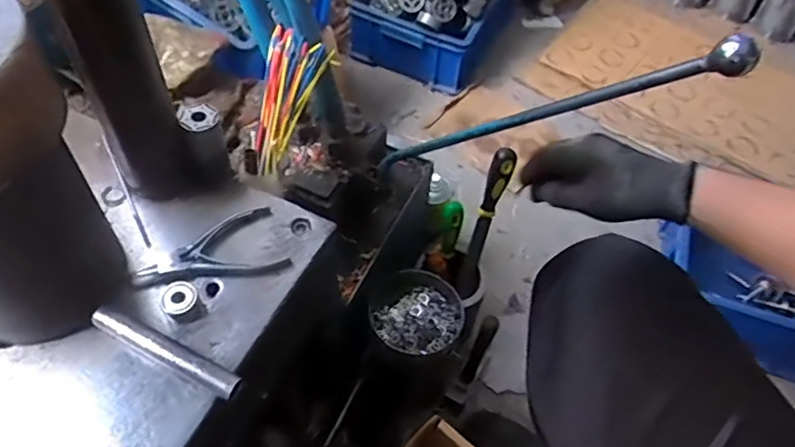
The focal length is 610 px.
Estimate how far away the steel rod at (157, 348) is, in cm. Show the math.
Opposite edges: (94, 312), (236, 390)
Real size across the line of sight ≈ 13.1 cm
Apparent size = √((236 - 94)² + (390 - 312)²) = 162 px
Depth = focal length · real size / apparent size = 610 · 13.1 / 162 = 49.3 cm
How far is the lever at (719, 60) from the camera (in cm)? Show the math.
Opposite edges: (382, 168), (753, 38)
Real size across the line of sight ≈ 36.6 cm
Apparent size = √((753 - 382)² + (168 - 38)²) = 393 px
Depth = focal length · real size / apparent size = 610 · 36.6 / 393 = 56.8 cm
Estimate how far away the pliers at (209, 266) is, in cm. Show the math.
Opposite edges: (132, 283), (292, 262)
Real size across the line of sight ≈ 14.8 cm
Apparent size = √((292 - 132)² + (283 - 262)²) = 161 px
Depth = focal length · real size / apparent size = 610 · 14.8 / 161 = 56.1 cm
